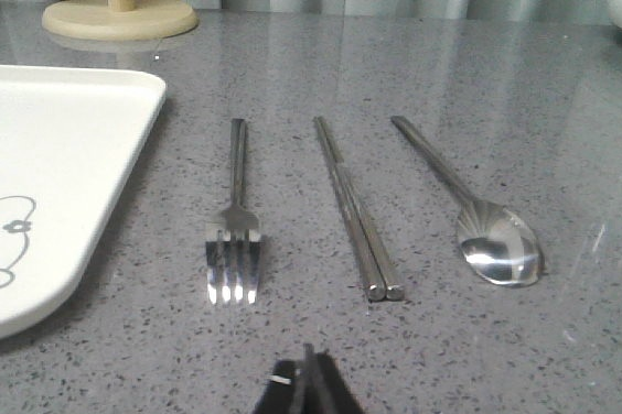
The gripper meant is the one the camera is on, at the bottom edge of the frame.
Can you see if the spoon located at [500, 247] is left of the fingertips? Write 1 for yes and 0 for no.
0
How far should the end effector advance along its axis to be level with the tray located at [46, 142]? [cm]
21.7 cm
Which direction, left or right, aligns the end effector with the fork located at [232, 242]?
left
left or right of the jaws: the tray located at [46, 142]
left
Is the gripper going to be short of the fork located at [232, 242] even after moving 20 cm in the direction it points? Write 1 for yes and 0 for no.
0
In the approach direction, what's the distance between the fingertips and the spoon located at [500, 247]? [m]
0.134 m
